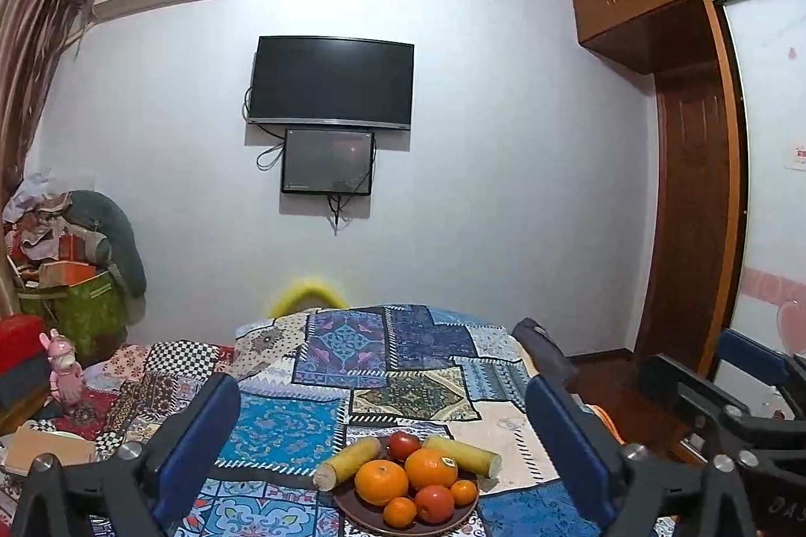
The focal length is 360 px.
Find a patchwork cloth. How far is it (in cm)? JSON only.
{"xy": [433, 394], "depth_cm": 70.7}
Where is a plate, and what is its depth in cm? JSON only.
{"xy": [365, 515], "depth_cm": 34.5}
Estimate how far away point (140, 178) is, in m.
1.411
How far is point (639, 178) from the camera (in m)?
1.877
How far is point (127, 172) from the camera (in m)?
1.390
